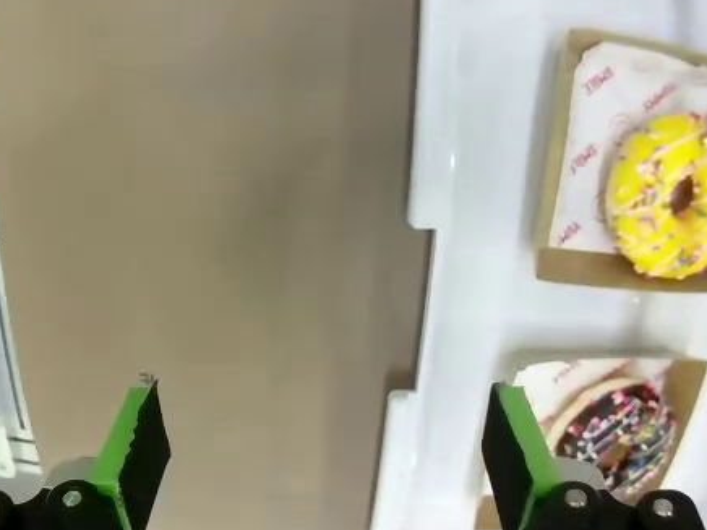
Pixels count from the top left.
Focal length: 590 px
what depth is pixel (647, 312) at That's 0.346 m.
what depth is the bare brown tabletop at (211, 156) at That's 0.302 m.
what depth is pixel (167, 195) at That's 0.307 m.
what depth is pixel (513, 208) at That's 0.316 m.
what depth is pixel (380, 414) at That's 0.362 m.
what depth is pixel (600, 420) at That's 0.334 m.
